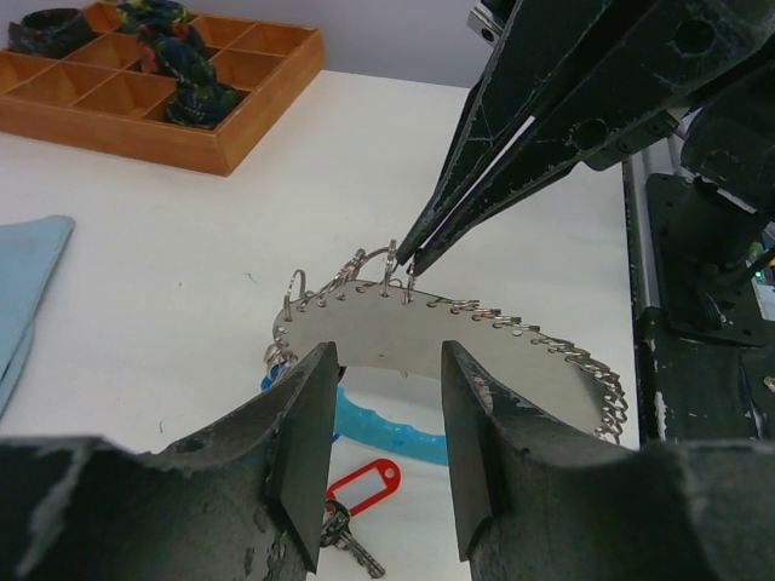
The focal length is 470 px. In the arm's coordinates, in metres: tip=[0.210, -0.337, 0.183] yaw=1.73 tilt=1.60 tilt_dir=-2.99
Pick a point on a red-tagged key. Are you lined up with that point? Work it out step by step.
Red-tagged key: at (372, 483)
Where the gripper would land if lowered straight down: (400, 513)
Error right in the picture ≈ -0.017 m
Error up in the picture ≈ 0.017 m
Picture right, in the arm's axes = (cos(yaw), sin(yaw)) = (cos(1.73), sin(1.73)) = (-0.159, 0.987)
Picture up, in the arm's axes = (-sin(yaw), cos(yaw)) = (-0.987, -0.159)
Move = error right × picture right + error up × picture up = -0.017 × (-0.159, 0.987) + 0.017 × (-0.987, -0.159) = (-0.014, -0.019) m
Goal = tip + move = (0.210, -0.337) + (-0.014, -0.019) = (0.196, -0.356) m
Length of the move = √((-0.014)² + (-0.019)²) = 0.024 m
Lined up (within 0.02 m)? 0.024 ≥ 0.02, so no
